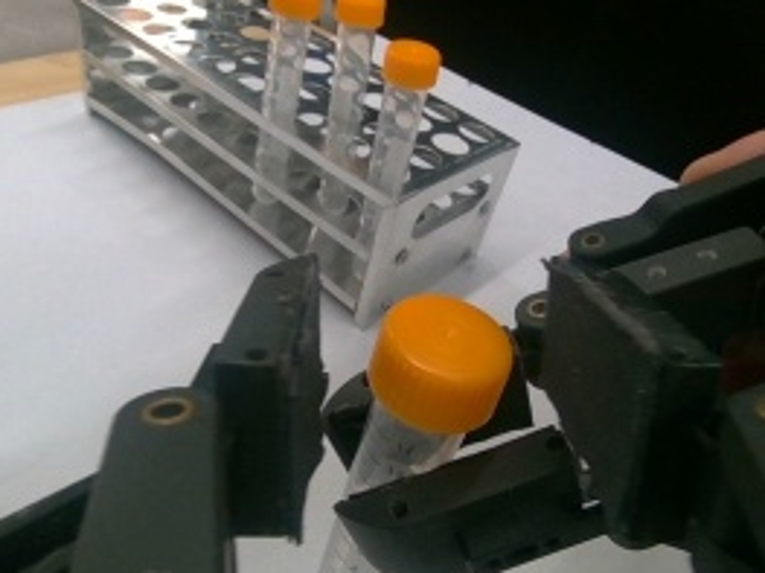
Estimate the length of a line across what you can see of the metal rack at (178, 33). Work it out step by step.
Physical size: about 25.9 cm
Edges: (82, 32), (473, 252)
Size in pixels = sqrt((473 - 82)^2 + (252 - 32)^2) = 449 px
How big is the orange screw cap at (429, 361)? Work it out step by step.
Physical size: about 2.0 cm
Edges: (375, 343), (502, 386)
Size in pixels = sqrt((502 - 375)^2 + (386 - 343)^2) = 134 px
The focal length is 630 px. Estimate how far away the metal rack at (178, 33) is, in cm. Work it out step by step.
Distance = focal length * physical size / size in pixels = 630 * 25.9 / 449 = 36.3 cm
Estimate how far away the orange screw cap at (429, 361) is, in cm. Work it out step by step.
Distance = focal length * physical size / size in pixels = 630 * 2.0 / 134 = 9.4 cm
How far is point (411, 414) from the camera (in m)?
0.094
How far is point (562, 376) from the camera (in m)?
0.095
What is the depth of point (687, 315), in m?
0.132
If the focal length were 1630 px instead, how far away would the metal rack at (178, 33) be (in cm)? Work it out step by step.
Distance = focal length * physical size / size in pixels = 1630 * 25.9 / 449 = 94.0 cm
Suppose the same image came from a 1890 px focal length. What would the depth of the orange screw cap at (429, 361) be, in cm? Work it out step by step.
Distance = focal length * physical size / size in pixels = 1890 * 2.0 / 134 = 28.2 cm
